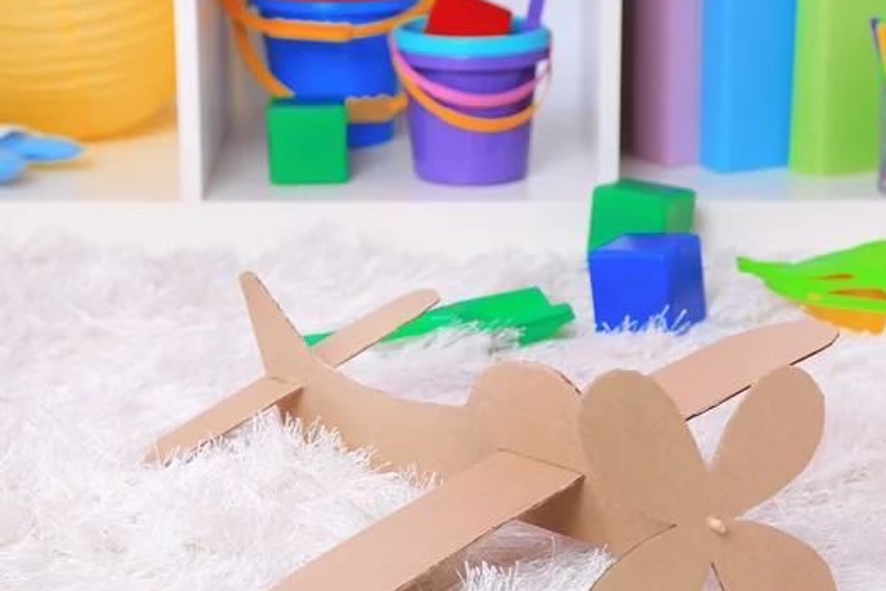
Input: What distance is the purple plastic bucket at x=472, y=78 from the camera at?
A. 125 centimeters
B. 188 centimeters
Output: B.
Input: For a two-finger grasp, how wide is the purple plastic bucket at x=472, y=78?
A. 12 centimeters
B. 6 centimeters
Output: A.
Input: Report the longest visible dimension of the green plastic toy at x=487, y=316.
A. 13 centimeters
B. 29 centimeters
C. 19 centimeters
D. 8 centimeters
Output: C.
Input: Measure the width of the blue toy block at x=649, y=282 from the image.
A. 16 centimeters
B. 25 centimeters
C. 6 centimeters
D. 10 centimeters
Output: C.
